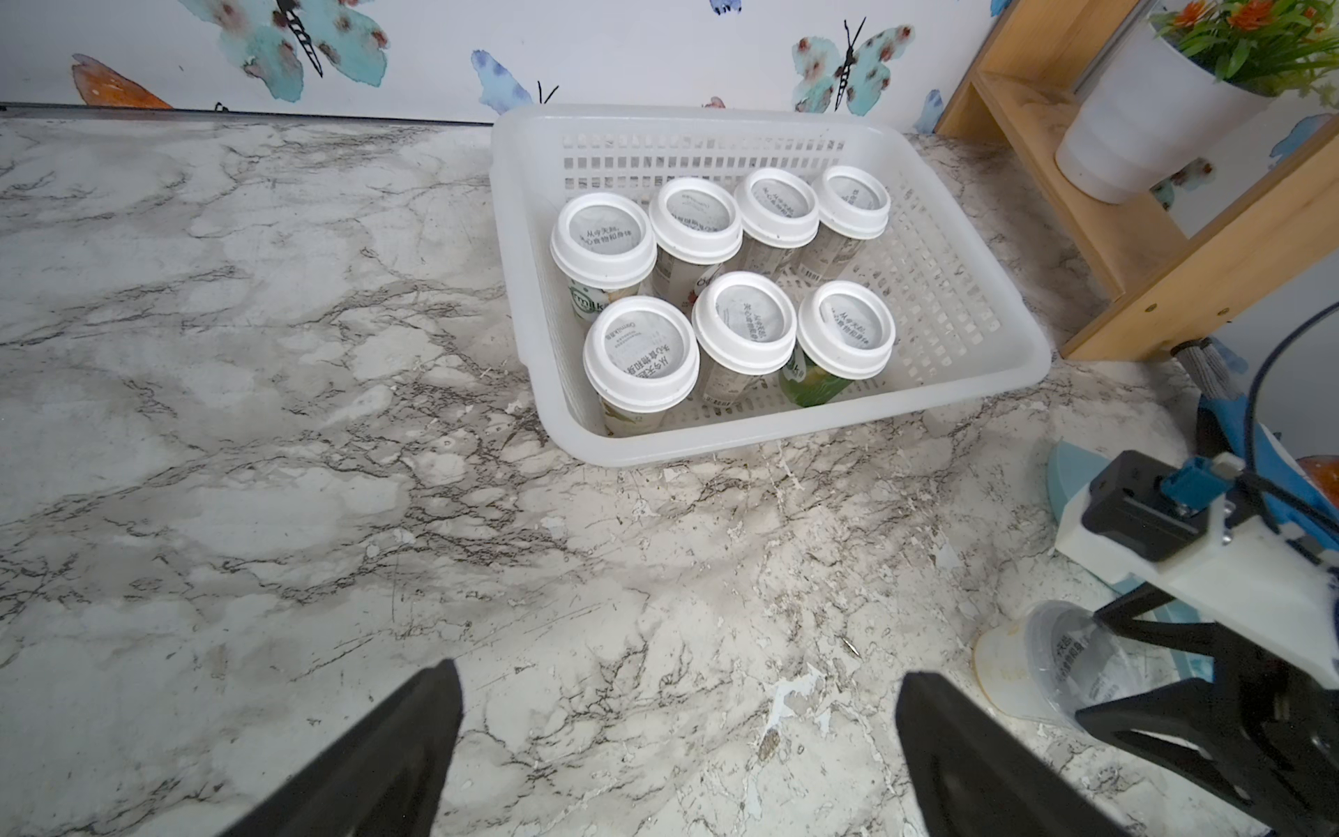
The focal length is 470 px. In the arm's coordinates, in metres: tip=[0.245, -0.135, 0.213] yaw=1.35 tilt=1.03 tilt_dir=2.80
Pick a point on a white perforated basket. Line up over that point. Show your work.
White perforated basket: pixel (793, 424)
Spot straight below the gripper: (603, 716)
Error right in the image ~ 0.084 m
Error up in the image ~ 0.124 m
Image right, in the arm's axes = (cos(yaw), sin(yaw)) = (cos(1.35), sin(1.35)) = (0.219, 0.976)
Image up, in the arm's axes = (-sin(yaw), cos(yaw)) = (-0.976, 0.219)
Move = error right * image right + error up * image up = 0.084 * (0.219, 0.976) + 0.124 * (-0.976, 0.219) = (-0.103, 0.109) m
New position = tip + move = (0.245, -0.135) + (-0.103, 0.109) = (0.142, -0.026) m
Distance to move = sqrt((-0.103)**2 + 0.109**2) = 0.150 m
Already lined up (within 0.02 m)? 0.150 >= 0.02, so no
